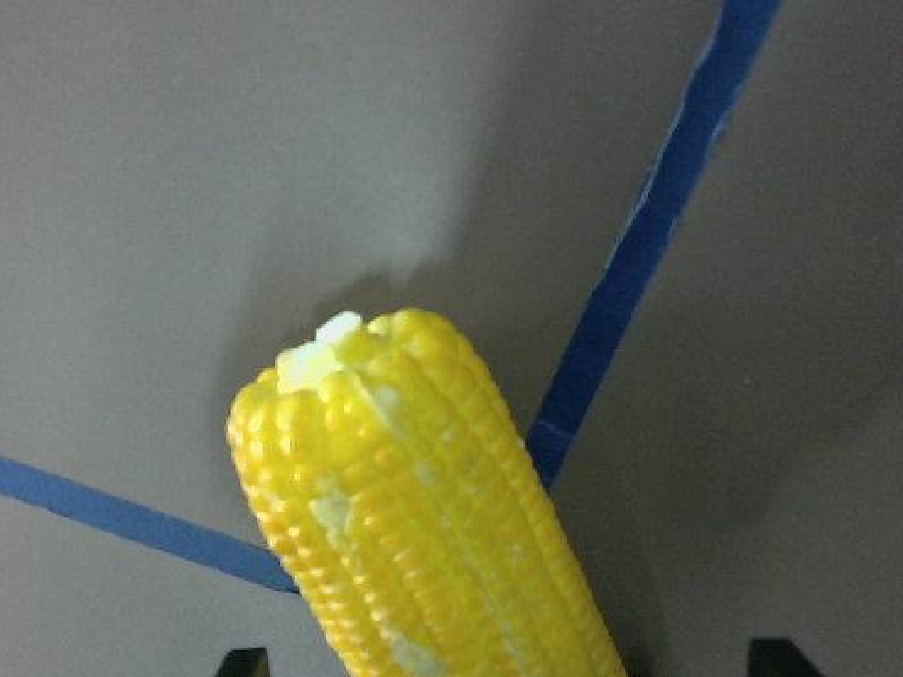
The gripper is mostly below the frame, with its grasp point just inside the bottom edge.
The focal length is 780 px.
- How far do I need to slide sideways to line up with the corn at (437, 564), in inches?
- Should be 0.5 inches left.
